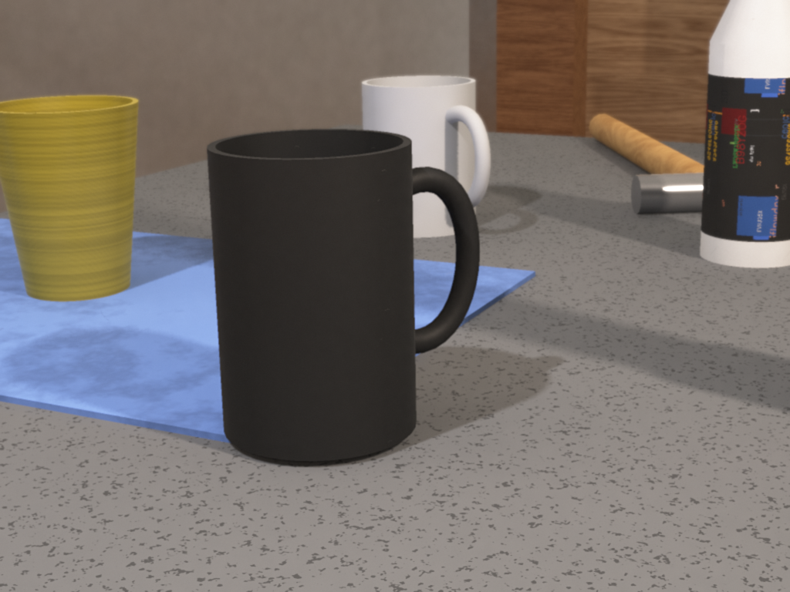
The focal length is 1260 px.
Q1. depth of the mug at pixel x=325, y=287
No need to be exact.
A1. 17 in

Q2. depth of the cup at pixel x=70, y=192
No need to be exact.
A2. 25 in

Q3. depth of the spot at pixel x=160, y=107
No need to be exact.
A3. 168 in

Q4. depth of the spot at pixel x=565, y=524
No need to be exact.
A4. 16 in

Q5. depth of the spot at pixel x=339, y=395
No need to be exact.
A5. 18 in

